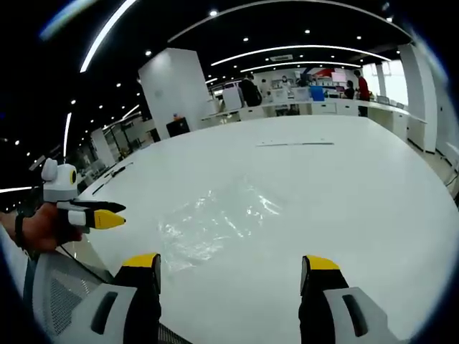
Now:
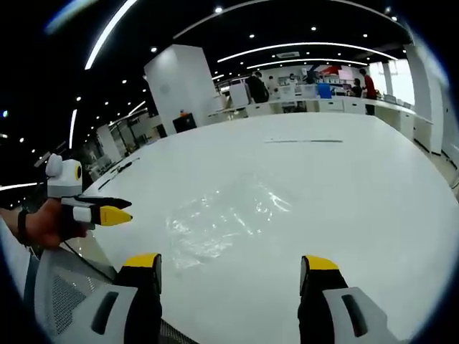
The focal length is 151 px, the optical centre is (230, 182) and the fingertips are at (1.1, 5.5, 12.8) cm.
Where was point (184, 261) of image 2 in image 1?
[177, 264]
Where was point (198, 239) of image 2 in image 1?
[191, 242]
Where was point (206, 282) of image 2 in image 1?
[199, 284]
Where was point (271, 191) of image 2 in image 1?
[261, 194]
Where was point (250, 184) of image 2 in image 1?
[241, 188]
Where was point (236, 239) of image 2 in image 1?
[227, 241]
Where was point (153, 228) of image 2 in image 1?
[146, 232]
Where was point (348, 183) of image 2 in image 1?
[339, 184]
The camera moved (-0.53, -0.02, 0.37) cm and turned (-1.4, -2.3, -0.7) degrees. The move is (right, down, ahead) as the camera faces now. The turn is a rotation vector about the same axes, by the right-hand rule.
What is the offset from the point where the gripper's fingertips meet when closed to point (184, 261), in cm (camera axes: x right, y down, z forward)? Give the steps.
Match in image 1: (177, 264)
Lens distortion: too large to triangulate
Depth ≈ 20.5 cm
Right of the camera ≈ -7.1 cm
Down from the camera ≈ 12.3 cm
Offset = (right, down, depth) - fingertips = (-7.1, 12.3, 20.5) - (1.1, 5.5, 12.8) = (-8.2, 6.8, 7.7) cm
Between the fingers? no
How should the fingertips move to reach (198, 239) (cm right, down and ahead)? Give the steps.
Match in image 1: (191, 242)
Lens distortion: small
With the camera's turn undone = (191, 242) rotated by (1.4, 2.3, 0.7) degrees = (197, 237)
Parallax in y = 237 - 239 = -2 px, too small to triangulate
Depth ≈ 23.7 cm
Right of the camera ≈ -5.3 cm
Down from the camera ≈ 9.7 cm
Offset = (right, down, depth) - fingertips = (-5.3, 9.7, 23.7) - (1.1, 5.5, 12.8) = (-6.4, 4.2, 10.9) cm
Between the fingers? no
